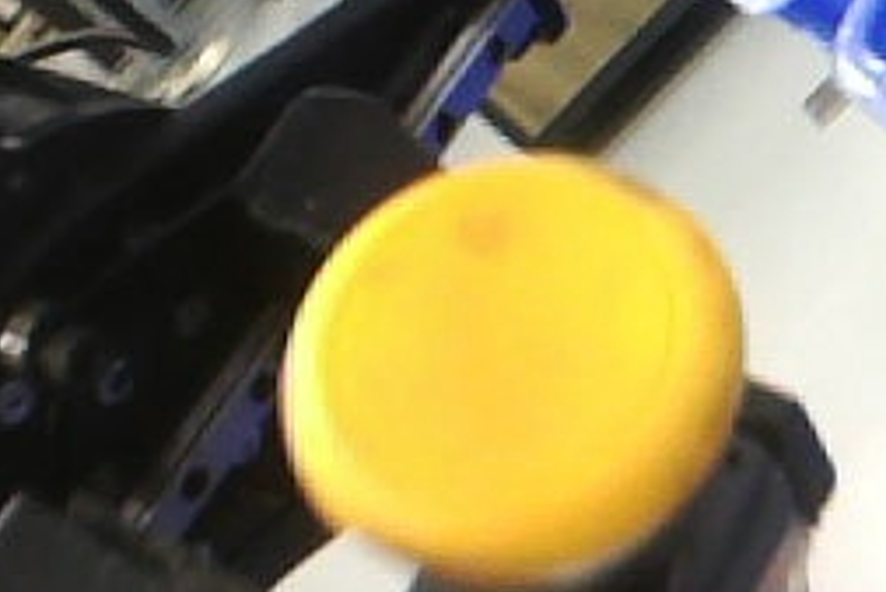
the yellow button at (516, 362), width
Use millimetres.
38 millimetres or so.
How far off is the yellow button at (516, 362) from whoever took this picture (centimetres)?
Its depth is about 14.0 centimetres.
